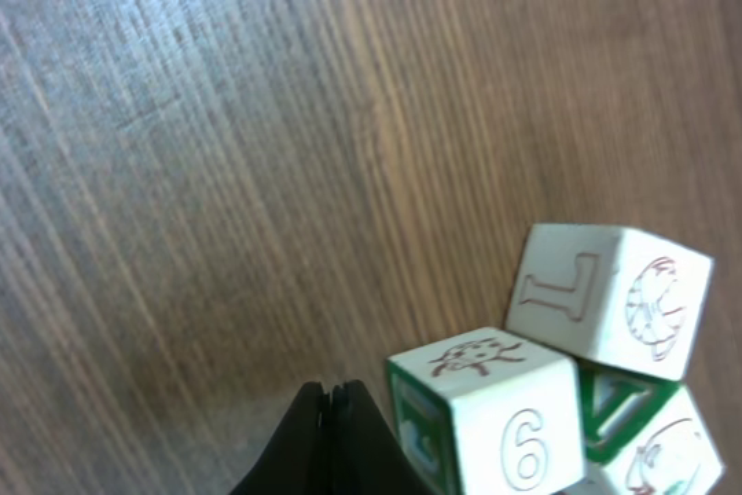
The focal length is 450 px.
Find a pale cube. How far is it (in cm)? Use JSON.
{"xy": [482, 385], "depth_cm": 8.7}
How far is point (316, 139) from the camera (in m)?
0.102
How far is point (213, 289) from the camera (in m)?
0.097
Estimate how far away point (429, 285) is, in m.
0.114
